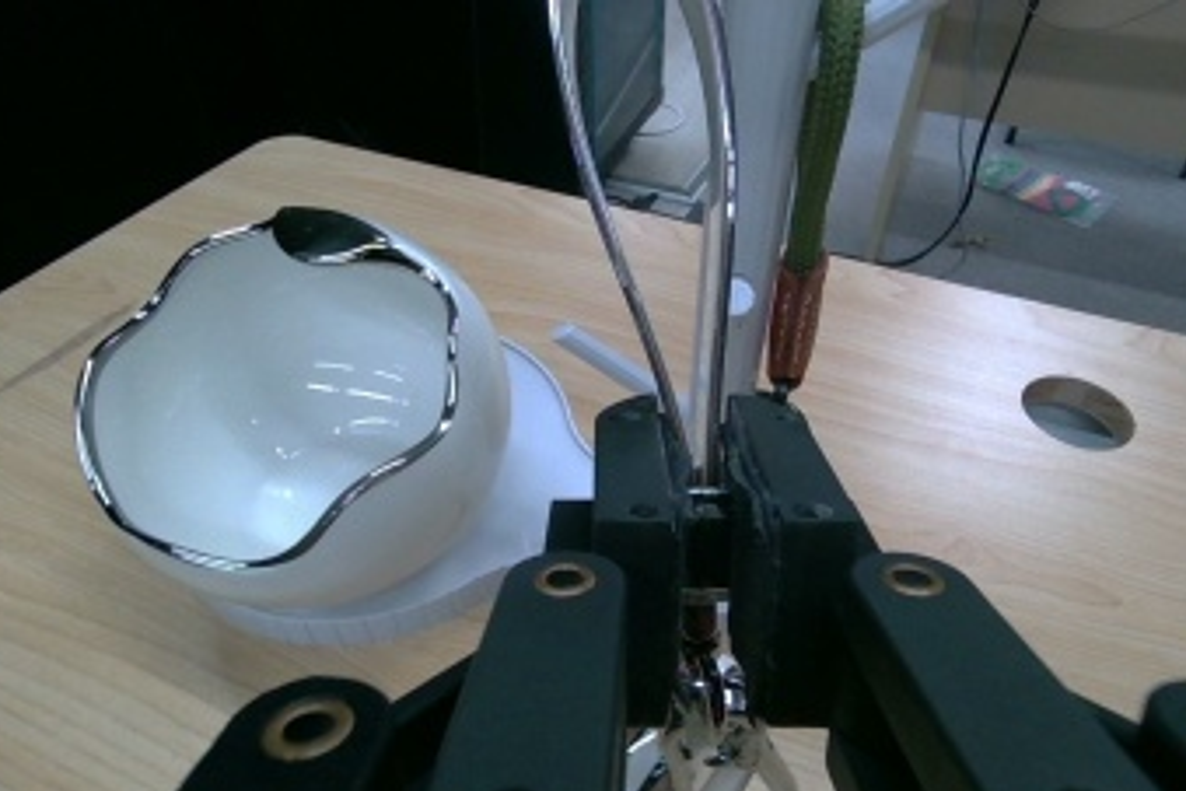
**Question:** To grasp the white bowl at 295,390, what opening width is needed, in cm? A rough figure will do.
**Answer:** approx. 12 cm

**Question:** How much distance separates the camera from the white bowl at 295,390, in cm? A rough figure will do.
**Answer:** approx. 29 cm

